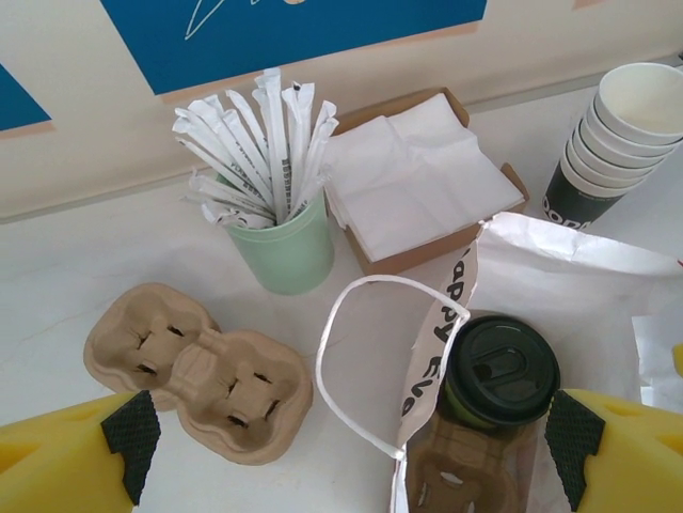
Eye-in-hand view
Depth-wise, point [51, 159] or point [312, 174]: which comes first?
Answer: Point [312, 174].
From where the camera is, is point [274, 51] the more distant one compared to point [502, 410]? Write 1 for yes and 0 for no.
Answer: 1
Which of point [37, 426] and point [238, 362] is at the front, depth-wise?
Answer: Point [37, 426].
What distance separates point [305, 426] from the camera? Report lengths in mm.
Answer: 444 millimetres.
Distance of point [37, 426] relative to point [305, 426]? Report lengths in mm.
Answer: 399 millimetres.
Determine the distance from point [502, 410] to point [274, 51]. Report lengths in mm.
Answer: 447 millimetres.
